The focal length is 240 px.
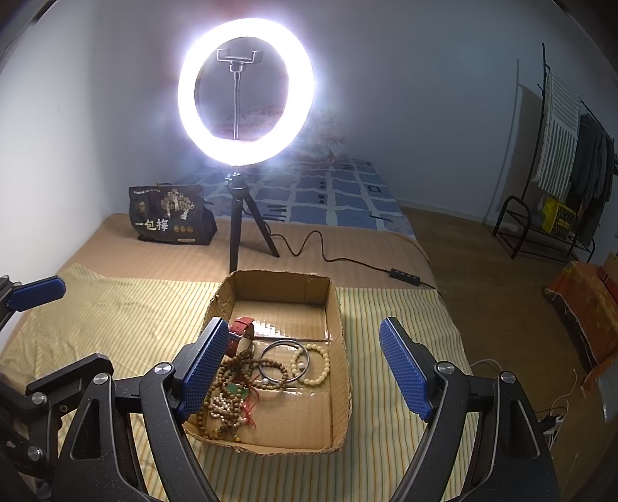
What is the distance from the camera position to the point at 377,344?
33.7 centimetres

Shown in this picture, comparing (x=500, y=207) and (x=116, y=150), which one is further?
(x=500, y=207)

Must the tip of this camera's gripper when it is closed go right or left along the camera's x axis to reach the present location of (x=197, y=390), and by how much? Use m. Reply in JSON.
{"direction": "left", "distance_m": 0.041}

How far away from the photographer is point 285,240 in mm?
548

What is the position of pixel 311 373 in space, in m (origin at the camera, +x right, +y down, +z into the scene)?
(0.010, 0.157, 0.295)

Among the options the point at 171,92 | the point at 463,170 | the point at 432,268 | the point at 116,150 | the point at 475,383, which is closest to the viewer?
the point at 475,383

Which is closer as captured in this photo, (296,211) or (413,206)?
(296,211)

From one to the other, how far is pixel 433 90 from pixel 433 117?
0.21 m

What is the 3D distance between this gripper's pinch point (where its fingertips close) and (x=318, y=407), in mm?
193

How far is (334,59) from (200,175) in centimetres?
113.3

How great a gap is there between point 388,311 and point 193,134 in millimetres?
476

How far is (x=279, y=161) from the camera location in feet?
3.68

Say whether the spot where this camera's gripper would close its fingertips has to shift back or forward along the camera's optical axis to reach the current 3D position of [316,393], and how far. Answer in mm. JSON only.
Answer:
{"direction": "forward", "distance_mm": 138}

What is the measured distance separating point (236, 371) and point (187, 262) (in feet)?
0.97

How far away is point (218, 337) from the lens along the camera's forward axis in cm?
10.1

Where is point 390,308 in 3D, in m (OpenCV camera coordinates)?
(0.153, 0.092, 0.399)

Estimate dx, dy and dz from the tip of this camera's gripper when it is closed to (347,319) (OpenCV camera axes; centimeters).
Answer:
(7.0, 6.7, 24.9)

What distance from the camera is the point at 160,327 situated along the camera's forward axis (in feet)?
1.09

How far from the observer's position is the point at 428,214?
161.9cm

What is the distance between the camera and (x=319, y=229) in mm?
627

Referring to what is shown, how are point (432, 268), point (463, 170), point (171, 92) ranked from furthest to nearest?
1. point (463, 170)
2. point (432, 268)
3. point (171, 92)

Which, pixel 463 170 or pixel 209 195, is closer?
pixel 209 195

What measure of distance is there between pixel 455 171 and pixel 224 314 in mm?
1836

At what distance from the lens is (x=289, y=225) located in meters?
0.63

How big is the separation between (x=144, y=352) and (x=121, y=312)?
0.12 meters

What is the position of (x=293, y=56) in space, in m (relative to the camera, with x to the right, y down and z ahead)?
(-0.015, -0.269, 0.234)

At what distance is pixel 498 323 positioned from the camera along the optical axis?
2.504ft
